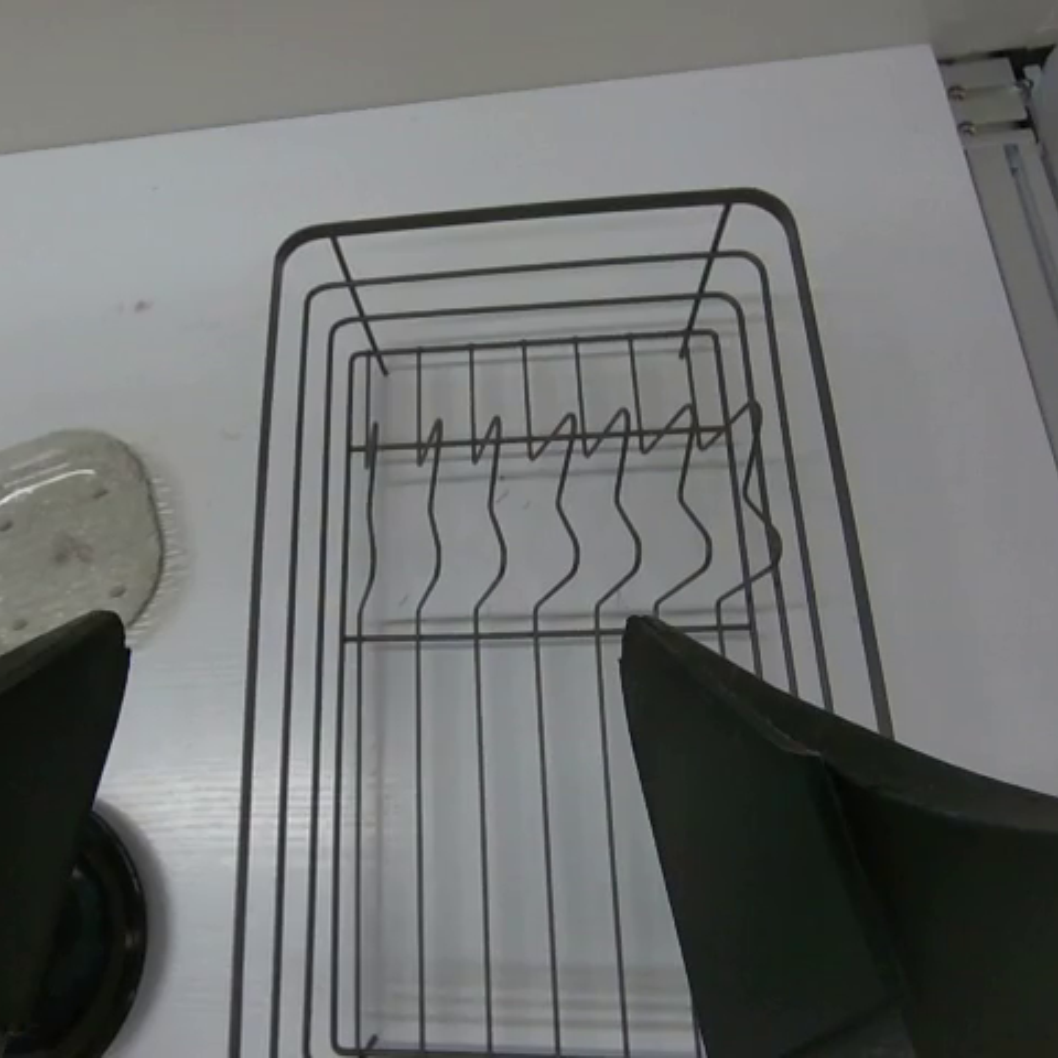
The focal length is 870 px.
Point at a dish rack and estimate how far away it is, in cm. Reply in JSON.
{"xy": [547, 419], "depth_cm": 50.3}
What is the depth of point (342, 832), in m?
0.444
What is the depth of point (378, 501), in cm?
50.1
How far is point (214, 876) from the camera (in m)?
0.445
